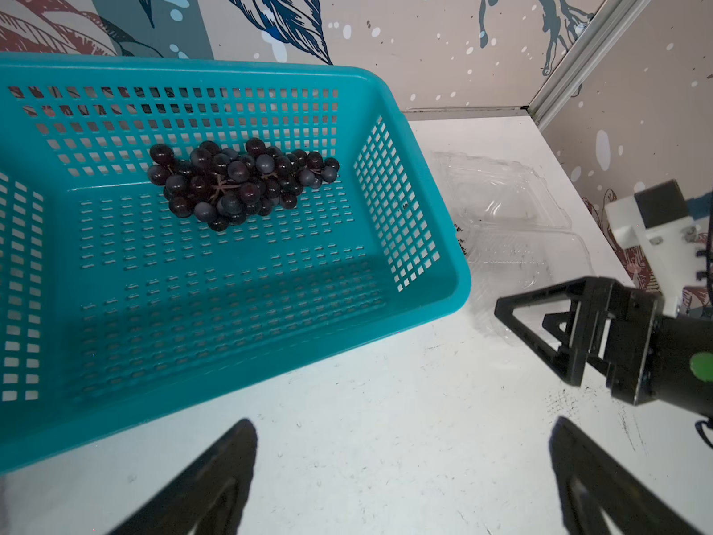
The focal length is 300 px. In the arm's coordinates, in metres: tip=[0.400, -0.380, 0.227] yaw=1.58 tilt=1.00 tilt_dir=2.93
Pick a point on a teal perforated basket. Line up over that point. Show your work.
Teal perforated basket: pixel (137, 313)
Going straight down, the gripper lands at: (327, 434)
Gap right in the picture ≈ -0.173 m
Gap up in the picture ≈ 0.087 m
Picture right, in the arm's axes = (cos(yaw), sin(yaw)) = (cos(1.58), sin(1.58)) = (-0.009, 1.000)
Picture up, in the arm's axes = (-sin(yaw), cos(yaw)) = (-1.000, -0.009)
Move = gap right * picture right + gap up * picture up = -0.173 * (-0.009, 1.000) + 0.087 * (-1.000, -0.009) = (-0.085, -0.174) m
New position = tip + move = (0.400, -0.380) + (-0.085, -0.174) = (0.315, -0.554) m
Distance to move = sqrt((-0.085)^2 + (-0.174)^2) = 0.194 m
Lined up before the move (within 0.02 m)? 0.194 >= 0.02, so no
